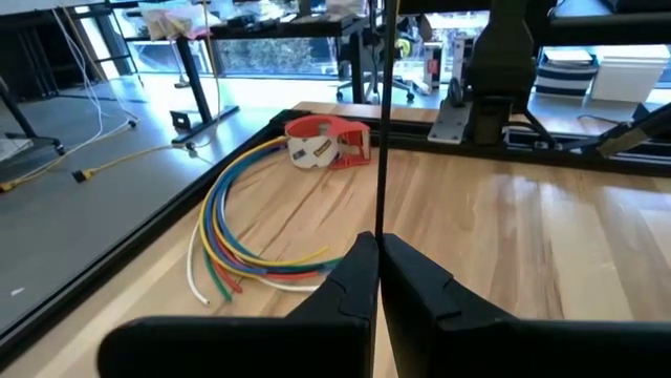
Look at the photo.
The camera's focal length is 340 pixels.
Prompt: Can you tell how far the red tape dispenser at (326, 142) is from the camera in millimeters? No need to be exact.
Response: 512

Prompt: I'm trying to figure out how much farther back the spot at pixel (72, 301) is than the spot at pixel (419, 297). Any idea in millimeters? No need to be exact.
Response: 278

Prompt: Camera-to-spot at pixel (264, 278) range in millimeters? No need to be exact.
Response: 350

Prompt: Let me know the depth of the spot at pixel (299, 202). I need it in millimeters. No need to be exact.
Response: 467

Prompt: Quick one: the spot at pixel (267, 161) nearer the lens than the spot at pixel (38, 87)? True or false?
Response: True

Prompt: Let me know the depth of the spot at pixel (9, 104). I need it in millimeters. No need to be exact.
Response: 2758

